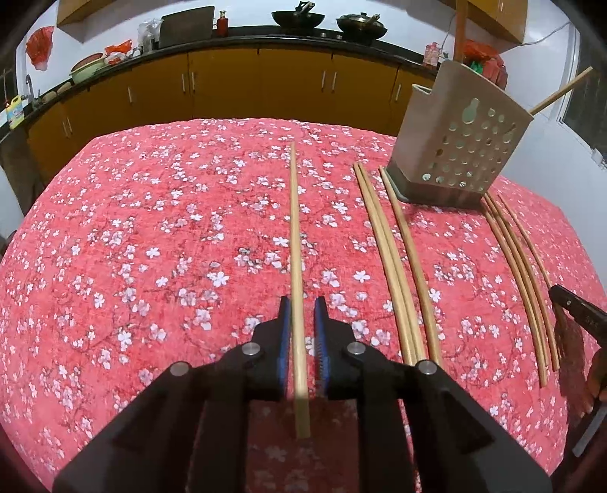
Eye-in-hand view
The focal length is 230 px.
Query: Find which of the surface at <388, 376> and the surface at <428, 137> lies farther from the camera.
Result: The surface at <428, 137>.
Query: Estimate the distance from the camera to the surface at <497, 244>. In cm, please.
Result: 19.0 cm.
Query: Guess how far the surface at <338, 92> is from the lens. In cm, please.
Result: 104.8 cm.
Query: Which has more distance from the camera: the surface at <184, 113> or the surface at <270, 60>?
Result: The surface at <184, 113>.
